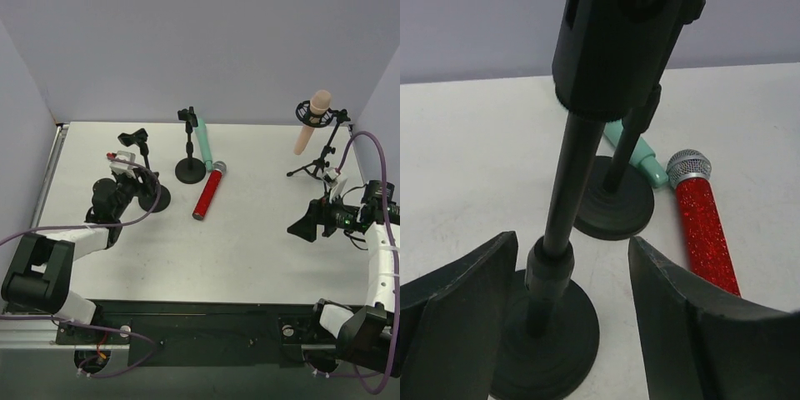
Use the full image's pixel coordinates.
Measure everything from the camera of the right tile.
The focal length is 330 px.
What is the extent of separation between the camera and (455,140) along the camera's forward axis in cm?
37.7

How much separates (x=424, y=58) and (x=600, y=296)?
37.0 centimetres

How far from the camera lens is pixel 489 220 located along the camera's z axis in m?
0.324

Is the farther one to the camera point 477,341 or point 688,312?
point 477,341

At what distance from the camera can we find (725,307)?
70 mm

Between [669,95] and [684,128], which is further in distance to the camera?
[669,95]

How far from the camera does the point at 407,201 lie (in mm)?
315

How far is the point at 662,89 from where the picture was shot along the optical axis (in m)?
0.537

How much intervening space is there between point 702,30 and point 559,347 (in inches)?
21.42

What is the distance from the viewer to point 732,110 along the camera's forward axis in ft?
1.780

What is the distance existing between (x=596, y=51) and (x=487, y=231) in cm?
27.8

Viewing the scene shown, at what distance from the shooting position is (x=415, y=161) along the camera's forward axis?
13.67 inches

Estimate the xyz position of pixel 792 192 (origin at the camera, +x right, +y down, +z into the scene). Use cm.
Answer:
(25.9, -1.1, 45.2)

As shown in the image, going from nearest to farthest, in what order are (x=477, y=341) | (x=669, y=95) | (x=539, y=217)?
(x=477, y=341)
(x=539, y=217)
(x=669, y=95)

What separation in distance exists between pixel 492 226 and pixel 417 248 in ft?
0.234

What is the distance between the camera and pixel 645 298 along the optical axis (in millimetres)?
110

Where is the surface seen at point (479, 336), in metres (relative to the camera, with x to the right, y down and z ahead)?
(-0.037, 0.042, 0.099)
